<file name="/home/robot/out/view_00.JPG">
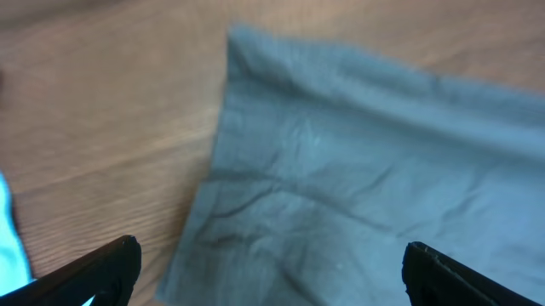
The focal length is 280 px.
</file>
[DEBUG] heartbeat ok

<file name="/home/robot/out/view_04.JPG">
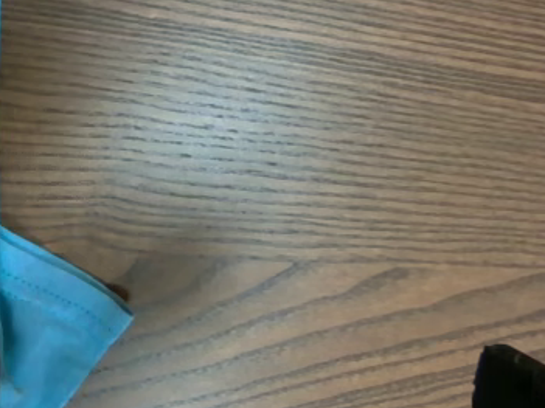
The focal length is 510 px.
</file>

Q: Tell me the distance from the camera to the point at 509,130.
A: approximately 0.241 m
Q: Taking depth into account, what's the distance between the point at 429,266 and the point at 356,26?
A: approximately 0.111 m
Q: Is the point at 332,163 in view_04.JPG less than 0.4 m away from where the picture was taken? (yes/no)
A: yes
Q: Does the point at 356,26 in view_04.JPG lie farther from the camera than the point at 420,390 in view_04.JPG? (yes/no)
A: no
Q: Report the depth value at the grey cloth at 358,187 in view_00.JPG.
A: approximately 0.275 m
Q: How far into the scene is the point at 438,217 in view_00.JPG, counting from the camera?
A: approximately 0.275 m
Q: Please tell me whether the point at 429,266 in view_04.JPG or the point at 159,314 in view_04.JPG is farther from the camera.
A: the point at 429,266 in view_04.JPG
